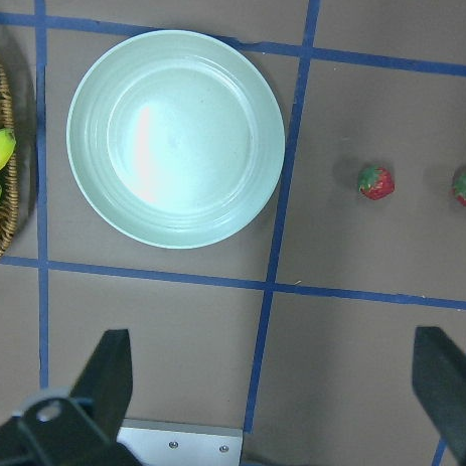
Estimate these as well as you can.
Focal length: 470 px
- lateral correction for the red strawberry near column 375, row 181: right
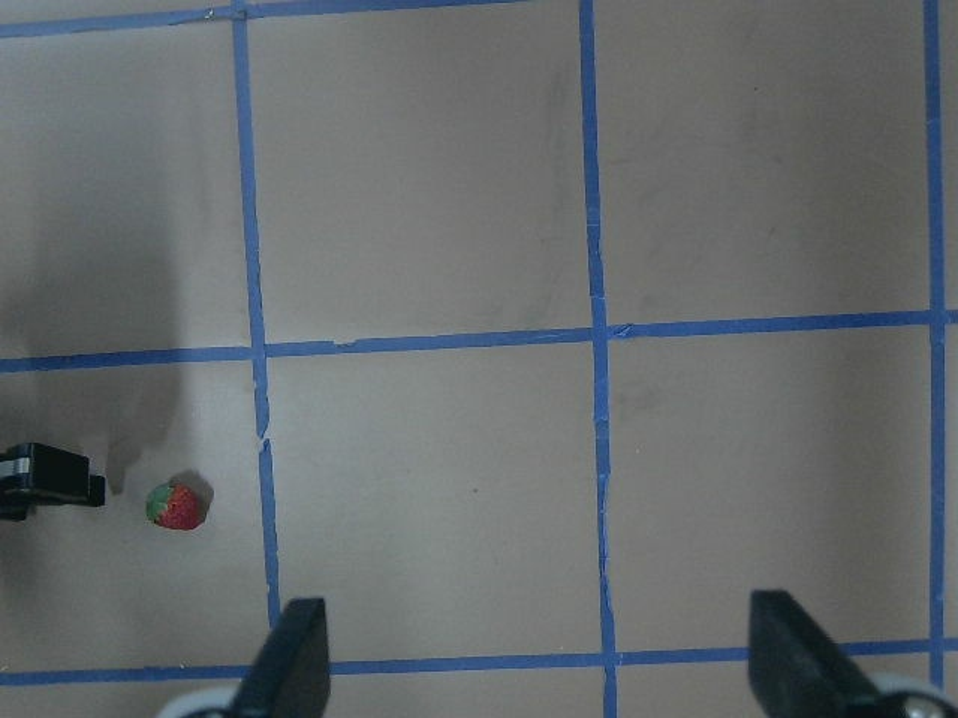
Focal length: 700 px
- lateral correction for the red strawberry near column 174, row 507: left
